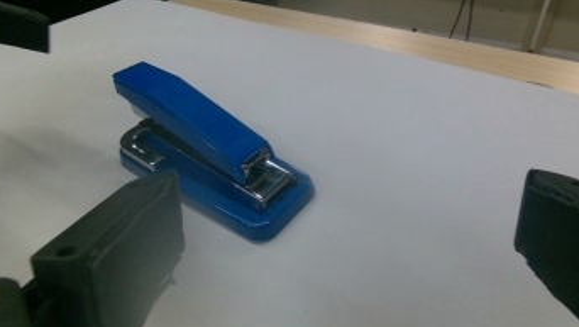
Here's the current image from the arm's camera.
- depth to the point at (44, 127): 0.300 meters
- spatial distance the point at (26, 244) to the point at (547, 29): 1.443 meters
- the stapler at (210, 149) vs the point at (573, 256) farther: The stapler at (210, 149)
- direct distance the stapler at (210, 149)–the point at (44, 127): 0.186 meters
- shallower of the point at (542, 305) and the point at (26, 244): The point at (542, 305)
